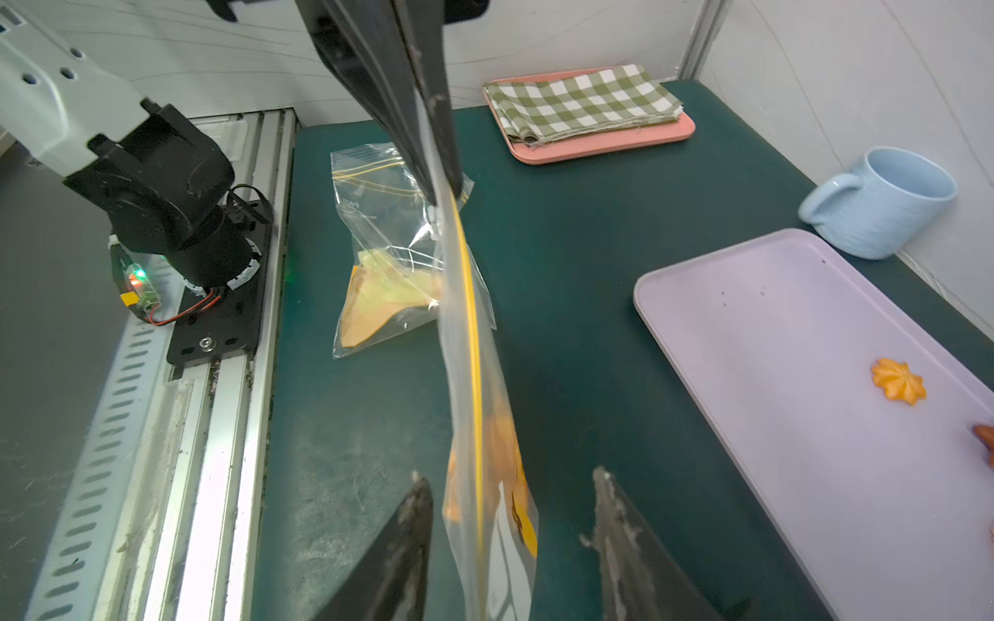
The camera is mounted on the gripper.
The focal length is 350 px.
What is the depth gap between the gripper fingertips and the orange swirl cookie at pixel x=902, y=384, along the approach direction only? 20.5 cm
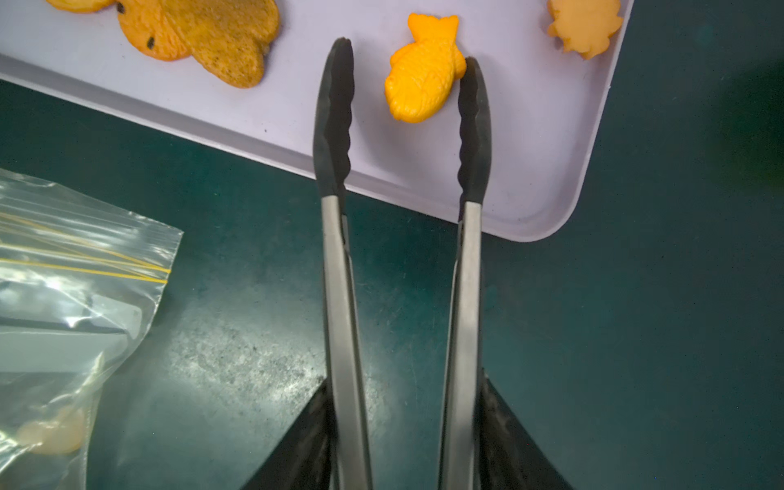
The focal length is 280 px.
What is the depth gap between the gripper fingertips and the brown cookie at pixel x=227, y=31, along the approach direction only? 10.7 cm
